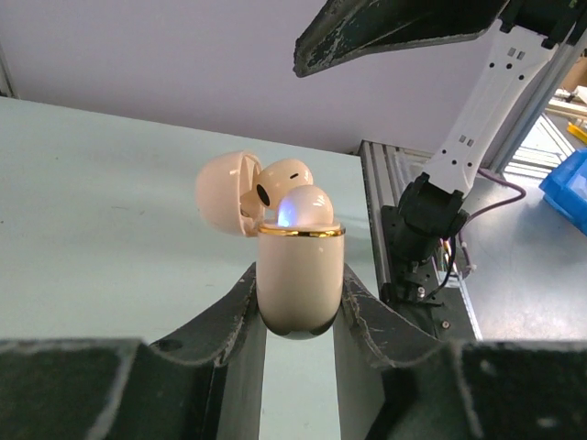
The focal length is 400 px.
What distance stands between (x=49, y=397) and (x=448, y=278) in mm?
607

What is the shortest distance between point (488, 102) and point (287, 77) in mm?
413

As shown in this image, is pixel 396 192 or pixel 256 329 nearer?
pixel 256 329

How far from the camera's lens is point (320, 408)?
1.405 ft

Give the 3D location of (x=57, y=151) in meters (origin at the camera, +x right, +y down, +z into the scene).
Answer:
(-0.391, -0.113, 0.665)

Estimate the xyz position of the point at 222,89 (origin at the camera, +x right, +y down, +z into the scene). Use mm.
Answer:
(-138, -254, 773)

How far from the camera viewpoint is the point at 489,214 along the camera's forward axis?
2.380ft

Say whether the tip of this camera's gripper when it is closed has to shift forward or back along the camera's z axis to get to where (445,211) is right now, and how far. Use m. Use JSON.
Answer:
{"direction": "forward", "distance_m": 0.354}

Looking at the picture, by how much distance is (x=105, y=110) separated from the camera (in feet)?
2.67

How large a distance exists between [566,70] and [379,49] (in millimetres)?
748

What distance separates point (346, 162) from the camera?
0.78 metres

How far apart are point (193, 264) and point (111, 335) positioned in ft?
0.44

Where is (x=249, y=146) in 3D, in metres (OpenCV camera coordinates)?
(-0.085, -0.142, 0.766)

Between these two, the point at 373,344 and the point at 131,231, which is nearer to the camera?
the point at 373,344

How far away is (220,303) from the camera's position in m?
0.10

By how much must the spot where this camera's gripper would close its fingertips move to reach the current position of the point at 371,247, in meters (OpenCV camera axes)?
(0.121, 0.024, 0.474)

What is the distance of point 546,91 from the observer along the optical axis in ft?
2.35

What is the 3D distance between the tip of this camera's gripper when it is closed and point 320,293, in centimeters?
5.6

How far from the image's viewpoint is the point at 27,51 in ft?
2.43

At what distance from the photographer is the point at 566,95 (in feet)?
3.94

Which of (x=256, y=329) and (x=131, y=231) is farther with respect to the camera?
(x=131, y=231)

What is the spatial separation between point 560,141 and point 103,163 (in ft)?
3.58

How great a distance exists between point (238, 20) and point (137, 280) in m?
0.47

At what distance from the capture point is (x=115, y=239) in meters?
0.55

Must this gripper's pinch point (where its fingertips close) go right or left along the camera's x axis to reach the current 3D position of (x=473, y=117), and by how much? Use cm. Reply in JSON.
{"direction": "right", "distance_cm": 20.8}

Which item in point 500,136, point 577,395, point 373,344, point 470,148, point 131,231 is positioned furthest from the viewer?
point 500,136

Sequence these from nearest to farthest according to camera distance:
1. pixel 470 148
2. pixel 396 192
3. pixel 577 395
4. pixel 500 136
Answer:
pixel 577 395 < pixel 470 148 < pixel 396 192 < pixel 500 136
